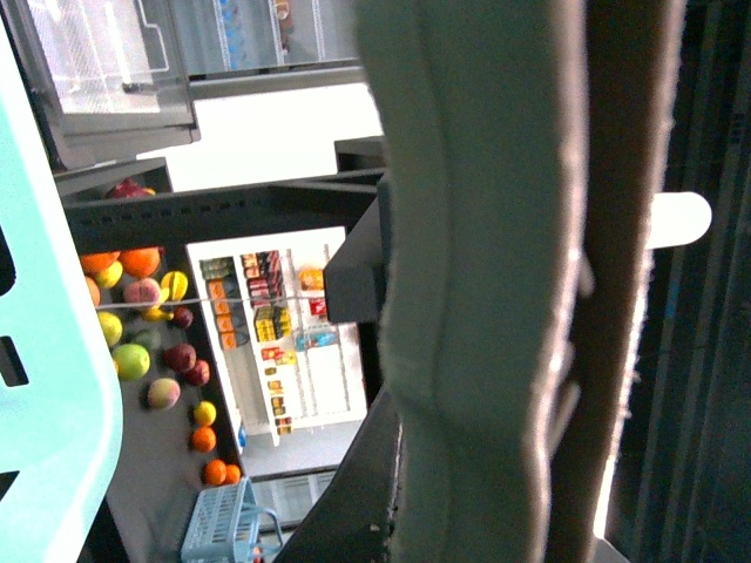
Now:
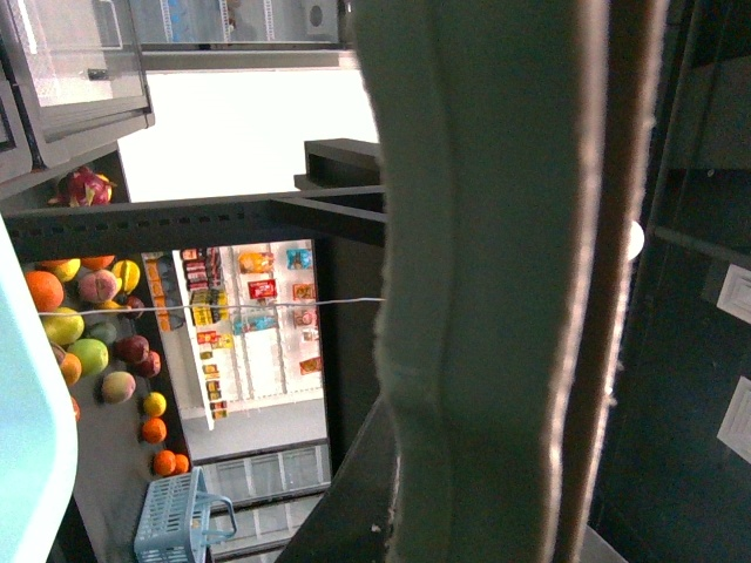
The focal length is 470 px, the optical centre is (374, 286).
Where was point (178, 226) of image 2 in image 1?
[183, 218]
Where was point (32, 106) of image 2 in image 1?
[53, 113]
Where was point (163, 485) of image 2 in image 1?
[212, 494]
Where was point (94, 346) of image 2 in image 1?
[134, 351]
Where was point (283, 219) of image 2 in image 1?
[286, 207]
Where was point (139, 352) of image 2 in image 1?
[185, 360]
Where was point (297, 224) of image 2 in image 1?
[299, 210]
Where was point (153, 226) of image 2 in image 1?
[158, 219]
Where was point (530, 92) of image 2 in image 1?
on the gripper
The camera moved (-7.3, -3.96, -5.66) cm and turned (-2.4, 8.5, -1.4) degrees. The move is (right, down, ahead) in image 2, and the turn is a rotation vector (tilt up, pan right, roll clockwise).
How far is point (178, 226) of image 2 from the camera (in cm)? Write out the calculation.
Match in image 1: (183, 218)
Lens distortion: small
Corrected for the turn = (183, 218) rotated by (2.4, -8.5, 1.4) degrees = (96, 186)
Parallax in x = 96 - 178 = -82 px
Pixels from centre = 96 - 374 = -278 px
Depth = (focal length · move right - pixels from centre · move ahead) / parallax = (470 · (-7.3) - (-278) · (-5.66)) / (-82) = (-3431 - 1573.48) / (-82) = -5004.48 / (-82) = 61.0 cm
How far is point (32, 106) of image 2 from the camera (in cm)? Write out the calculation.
Match in image 1: (53, 113)
Lens distortion: small
Corrected for the turn = (53, 113) rotated by (2.4, -8.5, 1.4) degrees = (-64, 57)
Parallax in x = -64 - 32 = -96 px
Pixels from centre = -64 - 374 = -438 px
Depth = (focal length · move right - pixels from centre · move ahead) / parallax = (470 · (-7.3) - (-438) · (-5.66)) / (-96) = (-3431 - 2479.08) / (-96) = -5910.08 / (-96) = 61.6 cm
